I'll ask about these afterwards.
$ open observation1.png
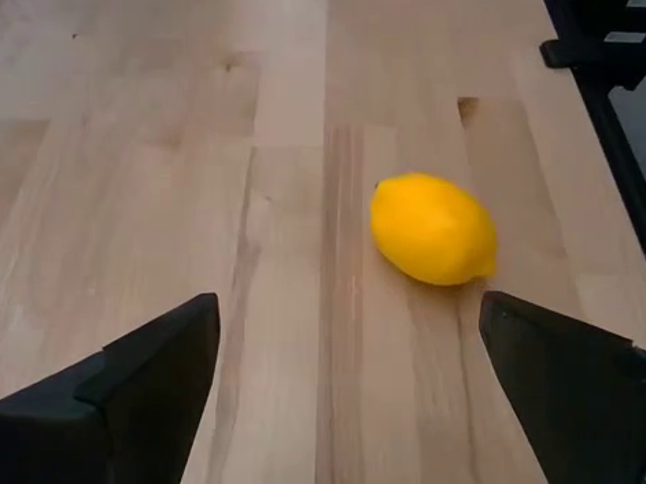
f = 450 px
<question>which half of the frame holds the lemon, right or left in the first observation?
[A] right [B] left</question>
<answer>A</answer>
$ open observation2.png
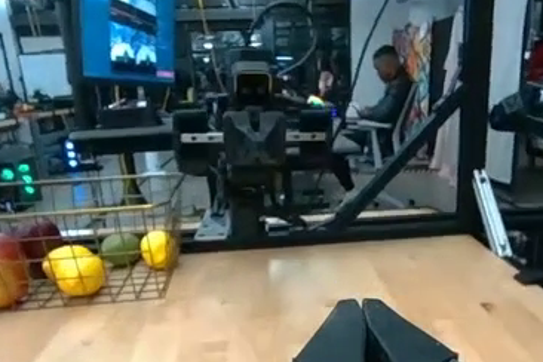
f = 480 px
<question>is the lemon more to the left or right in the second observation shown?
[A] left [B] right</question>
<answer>A</answer>
